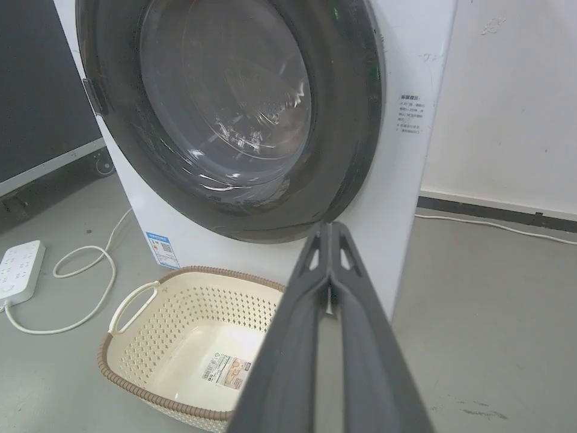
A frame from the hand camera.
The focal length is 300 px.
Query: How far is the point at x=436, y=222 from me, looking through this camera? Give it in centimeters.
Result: Roughly 91.4 cm
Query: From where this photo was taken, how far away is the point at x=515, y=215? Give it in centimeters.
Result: Roughly 84.2 cm
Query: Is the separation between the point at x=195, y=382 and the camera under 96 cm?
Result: Yes
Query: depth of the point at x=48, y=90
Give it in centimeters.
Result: Roughly 104.8 cm
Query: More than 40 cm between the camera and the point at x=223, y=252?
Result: Yes
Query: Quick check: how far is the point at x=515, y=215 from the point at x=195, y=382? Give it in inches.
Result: Roughly 38.6 in
